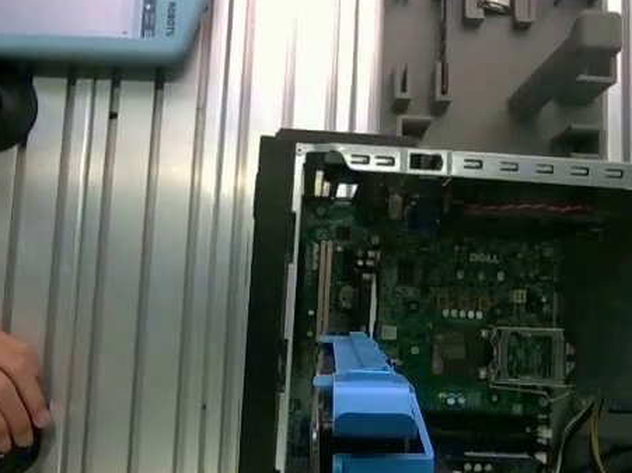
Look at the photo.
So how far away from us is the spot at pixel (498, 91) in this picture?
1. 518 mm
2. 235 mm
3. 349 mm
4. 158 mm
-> 1. 518 mm
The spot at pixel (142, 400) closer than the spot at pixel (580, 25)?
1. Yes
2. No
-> 2. No
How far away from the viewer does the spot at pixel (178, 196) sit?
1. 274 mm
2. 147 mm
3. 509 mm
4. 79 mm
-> 3. 509 mm
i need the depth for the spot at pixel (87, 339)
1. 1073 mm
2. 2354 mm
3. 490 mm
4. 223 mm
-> 3. 490 mm
